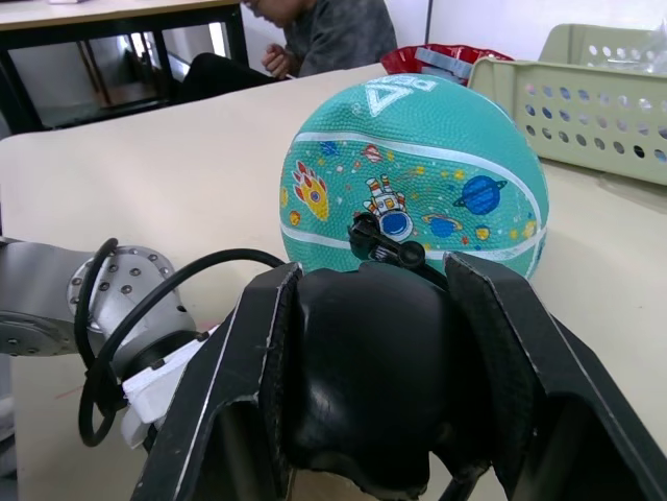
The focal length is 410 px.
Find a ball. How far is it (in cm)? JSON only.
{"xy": [418, 151], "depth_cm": 21.4}
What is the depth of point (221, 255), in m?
0.208
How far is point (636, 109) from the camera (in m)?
0.392
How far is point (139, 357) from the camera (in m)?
0.210
